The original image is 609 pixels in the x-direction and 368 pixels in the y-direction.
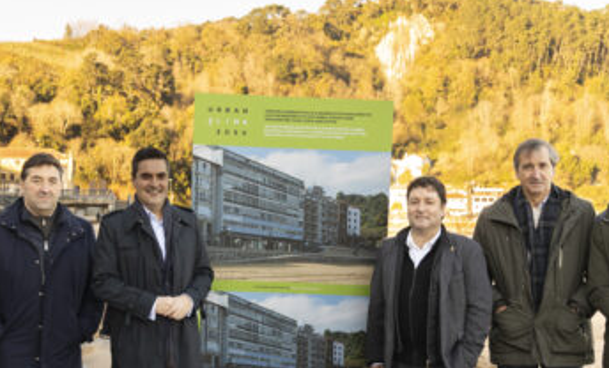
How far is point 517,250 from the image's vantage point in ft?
12.5

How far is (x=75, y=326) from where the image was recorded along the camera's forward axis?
3.60 m

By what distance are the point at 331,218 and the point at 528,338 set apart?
1153 millimetres

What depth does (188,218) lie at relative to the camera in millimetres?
3802

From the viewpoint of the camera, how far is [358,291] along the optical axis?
4144 mm

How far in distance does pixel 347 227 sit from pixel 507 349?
3.34 feet

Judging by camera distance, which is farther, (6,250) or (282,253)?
(282,253)

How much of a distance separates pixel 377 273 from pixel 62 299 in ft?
5.13

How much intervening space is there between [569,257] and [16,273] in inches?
103

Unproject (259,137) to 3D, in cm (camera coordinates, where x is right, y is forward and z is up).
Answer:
(-24, 412, 24)

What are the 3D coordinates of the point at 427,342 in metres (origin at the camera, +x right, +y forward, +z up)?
(0.58, 3.70, -0.76)

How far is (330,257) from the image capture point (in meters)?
4.13

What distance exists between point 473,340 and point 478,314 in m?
0.13

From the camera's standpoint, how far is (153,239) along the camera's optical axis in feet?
12.0

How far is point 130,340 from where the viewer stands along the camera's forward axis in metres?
3.58

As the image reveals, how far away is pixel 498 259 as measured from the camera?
3.82m

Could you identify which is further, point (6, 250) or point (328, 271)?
point (328, 271)

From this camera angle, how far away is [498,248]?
3.83m

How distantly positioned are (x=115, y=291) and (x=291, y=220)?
1046 millimetres

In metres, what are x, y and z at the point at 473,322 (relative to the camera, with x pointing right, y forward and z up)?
(0.79, 3.67, -0.66)
